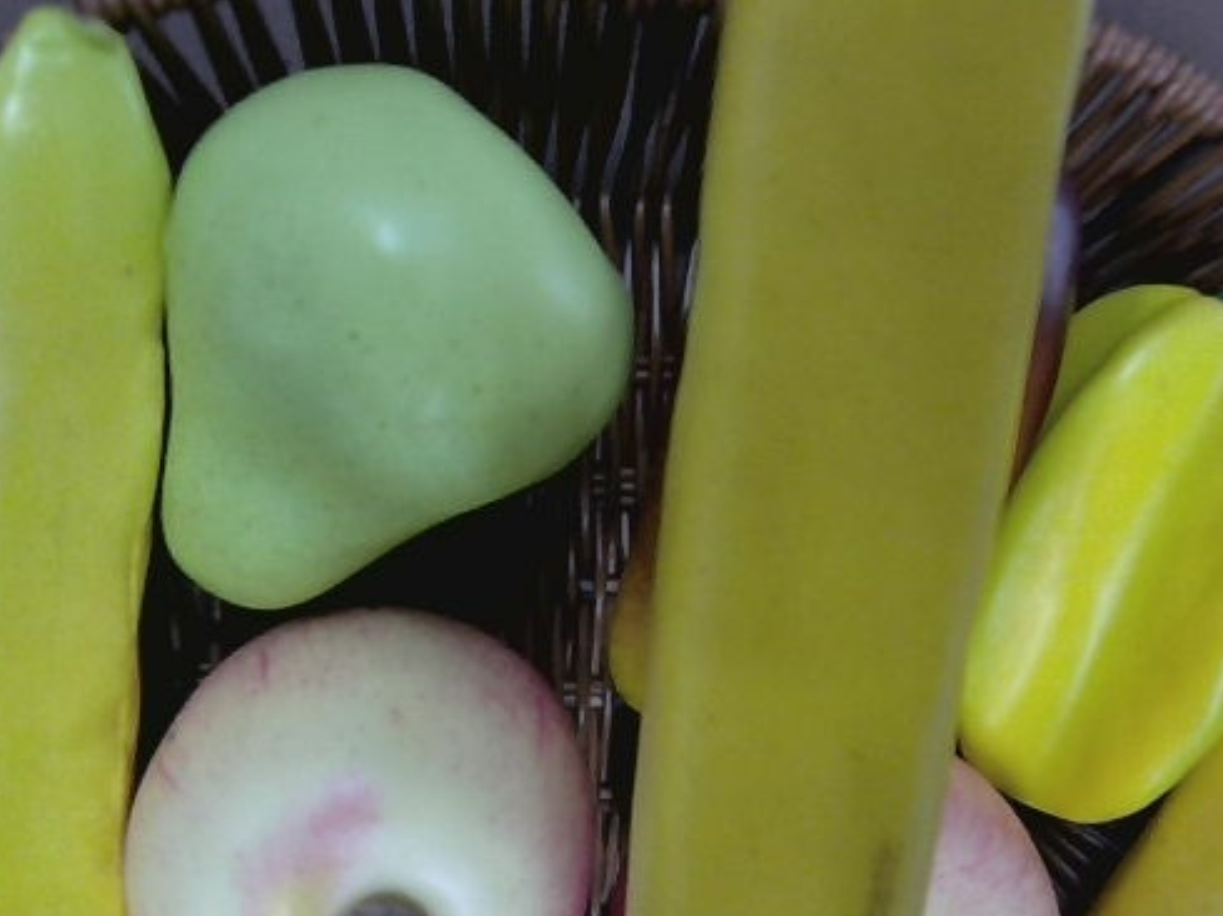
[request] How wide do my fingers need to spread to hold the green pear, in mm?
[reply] 68
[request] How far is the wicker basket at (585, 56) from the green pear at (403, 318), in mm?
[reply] 69
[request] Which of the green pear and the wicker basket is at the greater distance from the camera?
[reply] wicker basket
